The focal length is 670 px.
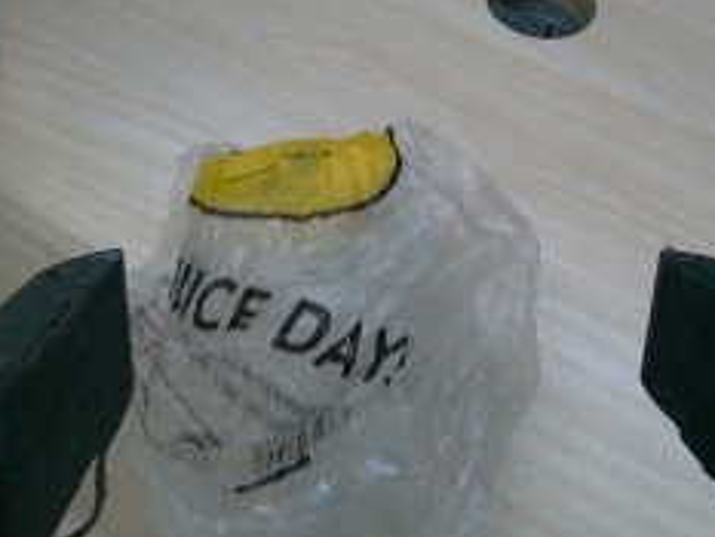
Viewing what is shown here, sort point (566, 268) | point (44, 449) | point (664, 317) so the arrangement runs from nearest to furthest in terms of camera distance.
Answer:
point (44, 449), point (664, 317), point (566, 268)

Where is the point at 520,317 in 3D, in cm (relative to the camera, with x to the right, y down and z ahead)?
(4.5, 1.3, 18.7)

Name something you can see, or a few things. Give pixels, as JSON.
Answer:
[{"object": "crumpled clear plastic bag", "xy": [323, 317]}]

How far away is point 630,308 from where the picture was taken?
23.6 cm

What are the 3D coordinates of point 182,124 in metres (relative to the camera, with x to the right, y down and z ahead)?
(-0.072, -0.060, 0.270)

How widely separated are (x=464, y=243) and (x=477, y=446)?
53 mm

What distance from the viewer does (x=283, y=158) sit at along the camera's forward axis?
16.6 centimetres

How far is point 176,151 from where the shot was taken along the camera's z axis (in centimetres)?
26.4

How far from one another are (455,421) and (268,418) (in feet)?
0.165

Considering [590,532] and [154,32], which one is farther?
[154,32]

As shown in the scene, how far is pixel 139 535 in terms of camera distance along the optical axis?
197 millimetres

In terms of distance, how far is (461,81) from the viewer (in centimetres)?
28.4

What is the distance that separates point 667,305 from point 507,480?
13.0 cm

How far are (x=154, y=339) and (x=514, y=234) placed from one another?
0.320 ft

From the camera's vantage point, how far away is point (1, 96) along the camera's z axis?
0.905 ft

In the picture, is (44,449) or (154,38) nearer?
(44,449)

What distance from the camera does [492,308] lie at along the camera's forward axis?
0.180 meters

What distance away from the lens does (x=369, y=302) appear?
0.507 feet
